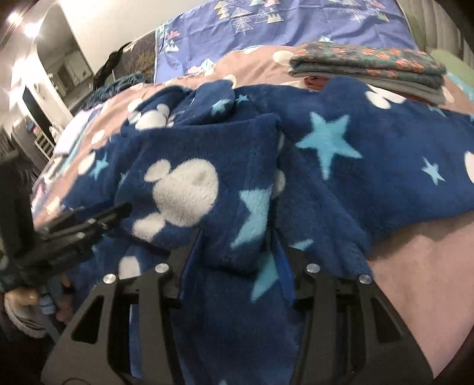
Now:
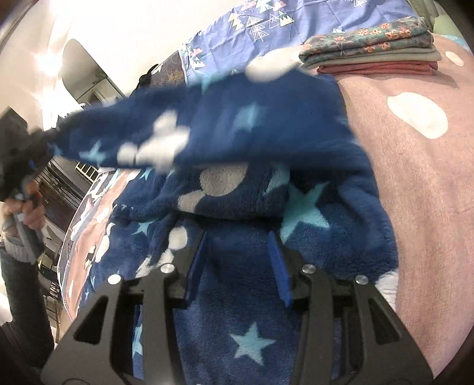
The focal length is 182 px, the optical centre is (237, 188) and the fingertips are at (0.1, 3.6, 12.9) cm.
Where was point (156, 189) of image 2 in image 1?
[109, 196]
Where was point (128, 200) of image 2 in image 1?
[76, 203]
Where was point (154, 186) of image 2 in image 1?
[106, 192]
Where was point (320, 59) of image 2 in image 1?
[314, 68]
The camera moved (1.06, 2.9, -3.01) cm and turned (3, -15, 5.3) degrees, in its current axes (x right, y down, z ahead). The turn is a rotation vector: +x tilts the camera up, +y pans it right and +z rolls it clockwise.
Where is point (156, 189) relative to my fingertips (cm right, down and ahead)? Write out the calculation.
Match in image 1: (109, 196)
Lens distortion: noticeable, but triangulation still works here
With the camera's turn undone = (109, 196) rotated by (-3, 15, -5.3) degrees = (171, 212)
Disparity in y = 212 - 189 = 23 px
Pixels from centre = 212 - 188 = 24 px
Depth = (focal length * move down - pixels from centre * move ahead) / disparity = (182 * 2.9 - 24 * (-3.01)) / 23 = (527.8 - (-72.24)) / 23 = 600.04 / 23 = 26.1 cm
Right of the camera ~ -12.4 cm
Down from the camera ~ 0.2 cm
From the fingertips = (right, down, depth) - fingertips = (-12.4, 0.2, 26.1) - (0.1, 3.6, 12.9) = (-12.5, -3.4, 13.2) cm
Between the fingers? no
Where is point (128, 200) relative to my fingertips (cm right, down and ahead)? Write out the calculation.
Match in image 1: (76, 203)
Lens distortion: too large to triangulate
Estimated depth ~ 28.3 cm
Right of the camera ~ -19.5 cm
Down from the camera ~ 2.1 cm
From the fingertips = (right, down, depth) - fingertips = (-19.5, 2.1, 28.3) - (0.1, 3.6, 12.9) = (-19.6, -1.5, 15.4) cm
Between the fingers? no
